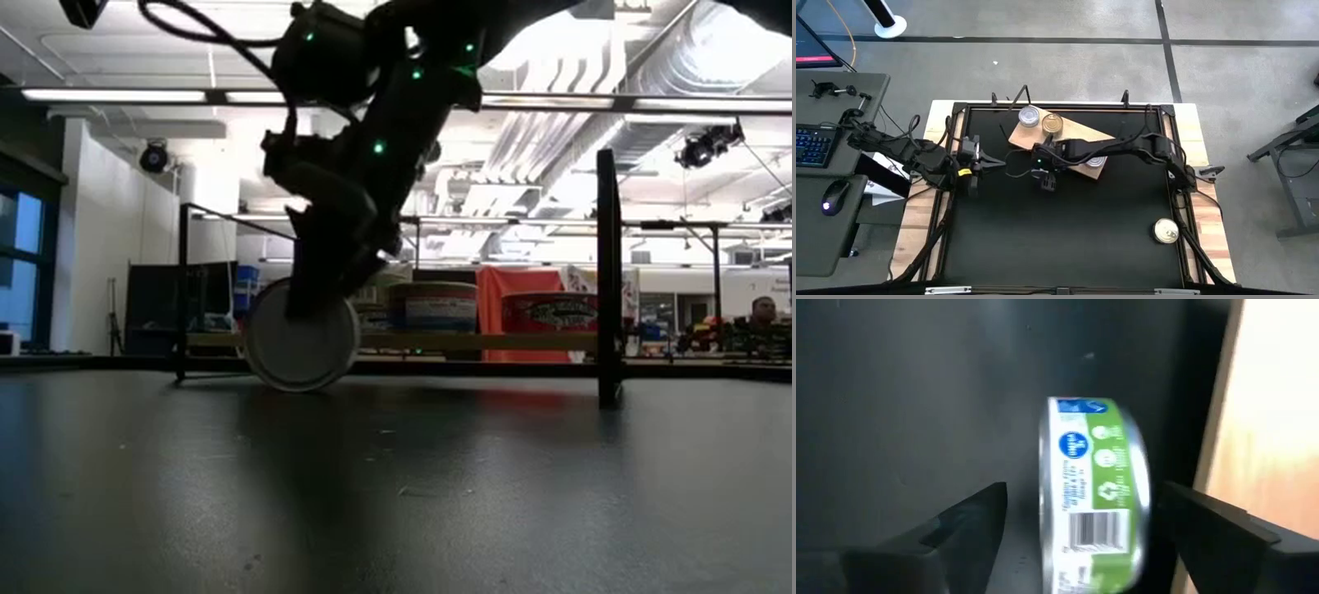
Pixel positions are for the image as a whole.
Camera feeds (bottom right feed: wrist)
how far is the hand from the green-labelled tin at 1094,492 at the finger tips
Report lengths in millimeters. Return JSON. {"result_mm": 24}
